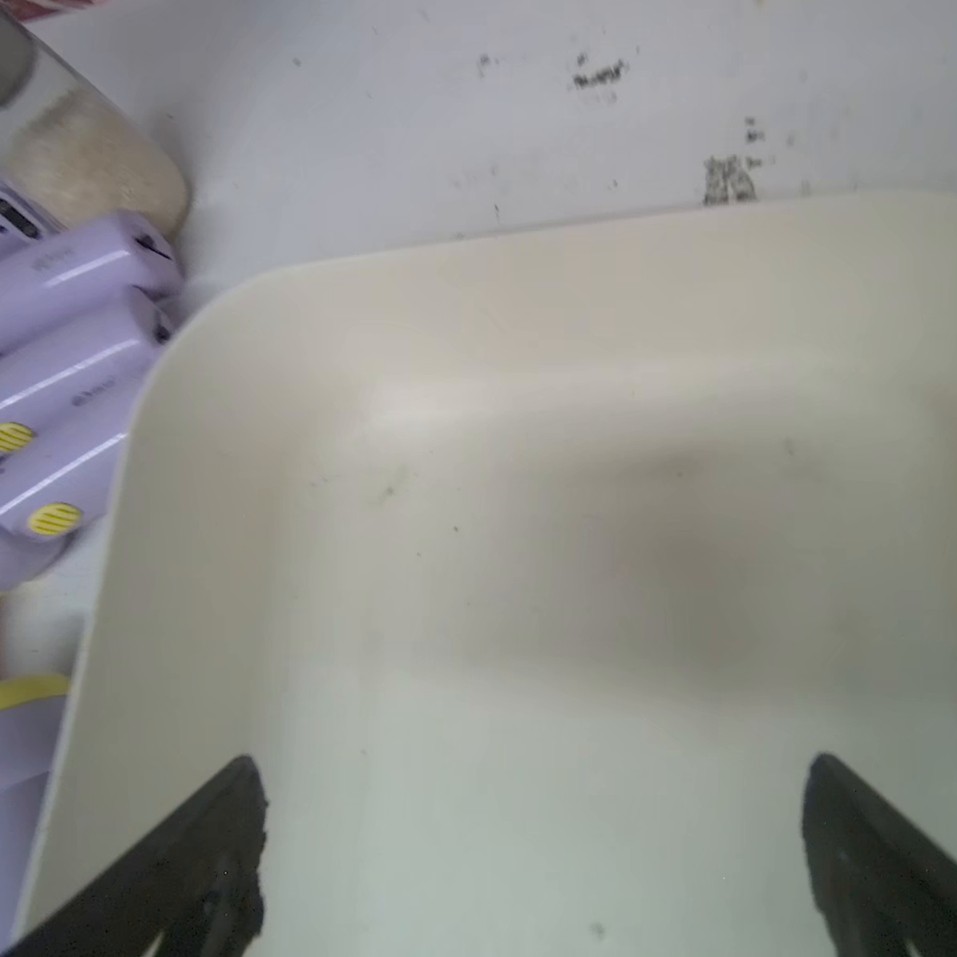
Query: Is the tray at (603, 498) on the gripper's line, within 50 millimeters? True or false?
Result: true
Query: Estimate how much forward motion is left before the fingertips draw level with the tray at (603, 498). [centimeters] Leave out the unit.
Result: 11.4
